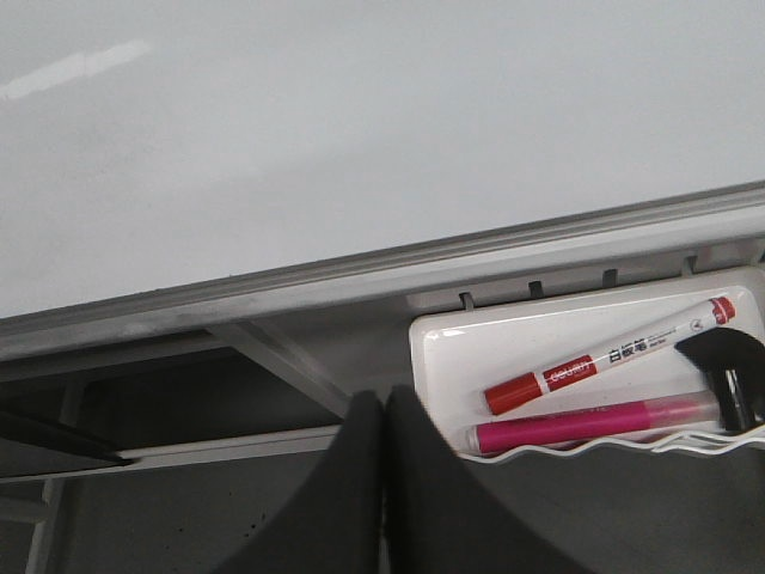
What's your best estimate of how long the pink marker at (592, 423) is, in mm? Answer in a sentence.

Measured along its longest side, the pink marker at (592, 423) is about 129 millimetres.

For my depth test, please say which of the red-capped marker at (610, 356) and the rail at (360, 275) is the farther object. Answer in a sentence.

Of the red-capped marker at (610, 356) and the rail at (360, 275), the more distant from the viewpoint is the red-capped marker.

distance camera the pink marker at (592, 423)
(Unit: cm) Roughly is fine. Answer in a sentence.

In camera coordinates, the pink marker at (592, 423) has a depth of 32 centimetres.

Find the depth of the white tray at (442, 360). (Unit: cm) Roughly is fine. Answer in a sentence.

The estimated depth of the white tray at (442, 360) from the camera is 36 centimetres.

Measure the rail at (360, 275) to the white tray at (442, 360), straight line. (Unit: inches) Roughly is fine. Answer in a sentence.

Between the rail at (360, 275) and the white tray at (442, 360), the distance is 6 inches.

